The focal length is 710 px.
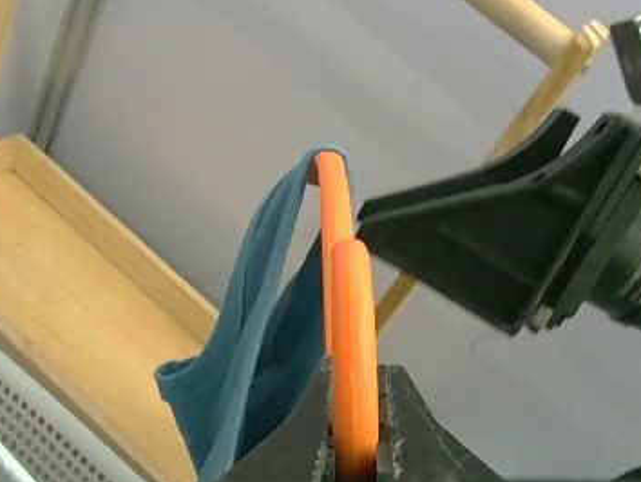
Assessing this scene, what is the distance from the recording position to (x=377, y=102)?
0.809 metres

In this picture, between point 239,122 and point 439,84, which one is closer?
point 439,84

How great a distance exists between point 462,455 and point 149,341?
2.702 ft

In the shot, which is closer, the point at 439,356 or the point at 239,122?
the point at 439,356

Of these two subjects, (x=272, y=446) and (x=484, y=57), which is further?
(x=484, y=57)

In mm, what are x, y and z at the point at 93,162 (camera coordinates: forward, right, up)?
(1062, -325, 112)

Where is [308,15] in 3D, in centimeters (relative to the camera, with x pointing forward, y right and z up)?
(82.3, -1.2, 25.3)

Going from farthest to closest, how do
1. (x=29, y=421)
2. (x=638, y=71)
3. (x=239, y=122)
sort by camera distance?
1. (x=239, y=122)
2. (x=29, y=421)
3. (x=638, y=71)

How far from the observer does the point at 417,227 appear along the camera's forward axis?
304 mm

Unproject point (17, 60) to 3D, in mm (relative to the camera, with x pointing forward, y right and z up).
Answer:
(972, -392, 232)

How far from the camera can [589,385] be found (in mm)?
759

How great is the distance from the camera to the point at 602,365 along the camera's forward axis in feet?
2.445

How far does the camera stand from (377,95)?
80.7cm

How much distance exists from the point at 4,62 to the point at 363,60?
478mm

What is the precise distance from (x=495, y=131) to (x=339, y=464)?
68.8 centimetres

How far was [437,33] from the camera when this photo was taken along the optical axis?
75.2 centimetres

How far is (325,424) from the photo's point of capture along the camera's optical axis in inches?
4.18

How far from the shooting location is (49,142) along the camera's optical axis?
108.6 centimetres

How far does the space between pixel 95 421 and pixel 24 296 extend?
0.212 metres

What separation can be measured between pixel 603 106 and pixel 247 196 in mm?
456

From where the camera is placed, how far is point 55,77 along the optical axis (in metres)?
1.022

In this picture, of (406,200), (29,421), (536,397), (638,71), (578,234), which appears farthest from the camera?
(536,397)

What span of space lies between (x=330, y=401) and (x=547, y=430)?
75.7 centimetres
